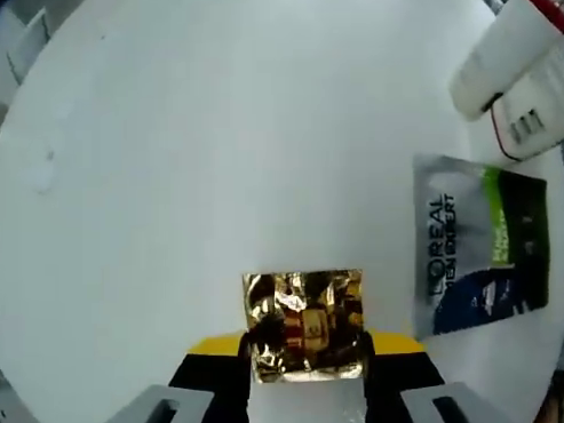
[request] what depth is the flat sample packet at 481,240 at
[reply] About 4.9 inches.
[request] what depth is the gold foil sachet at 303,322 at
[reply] About 4.6 inches.
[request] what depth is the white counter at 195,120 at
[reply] About 6.4 inches.
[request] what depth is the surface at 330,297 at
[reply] About 4.7 inches.
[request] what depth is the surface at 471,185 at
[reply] About 5.2 inches.
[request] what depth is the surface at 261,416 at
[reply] About 4.7 inches.
